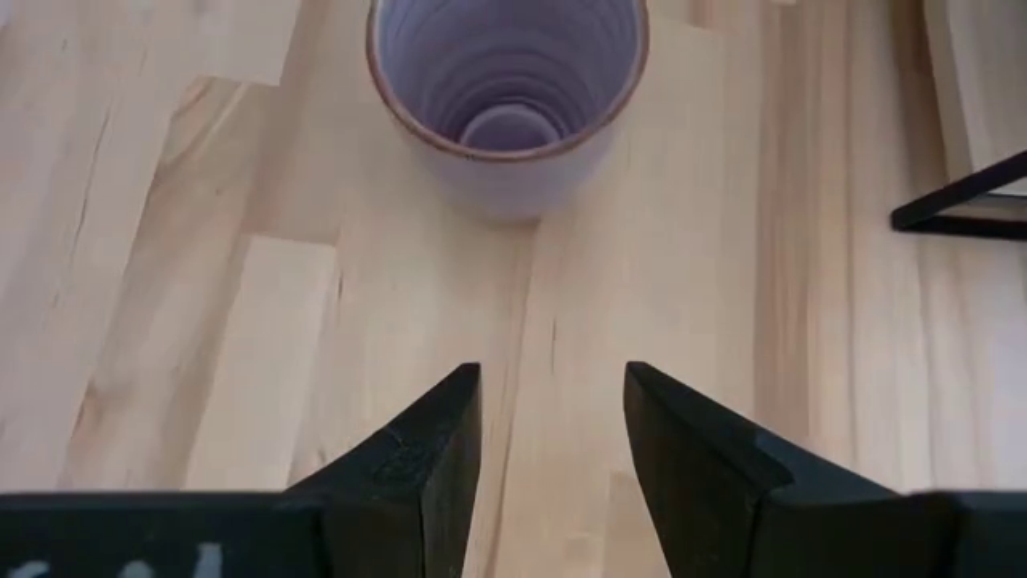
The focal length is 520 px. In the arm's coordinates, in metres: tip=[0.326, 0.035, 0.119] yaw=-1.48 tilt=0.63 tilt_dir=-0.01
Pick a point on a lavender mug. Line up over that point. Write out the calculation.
Lavender mug: pixel (504, 74)
Going straight down, the gripper lands at: (511, 410)
Gap right in the picture ≈ -0.007 m
Gap up in the picture ≈ 0.141 m
Picture right, in the arm's axes = (cos(yaw), sin(yaw)) = (cos(-1.48), sin(-1.48)) = (0.091, -0.996)
Picture up, in the arm's axes = (-sin(yaw), cos(yaw)) = (0.996, 0.091)
Move = gap right × picture right + gap up × picture up = -0.007 × (0.091, -0.996) + 0.141 × (0.996, 0.091) = (0.140, 0.020) m
Goal = tip + move = (0.326, 0.035) + (0.140, 0.020) = (0.466, 0.055) m
Distance to move = √(0.140² + 0.020²) = 0.141 m
Lined up before the move (within 0.02 m)? 0.141 ≥ 0.02, so no
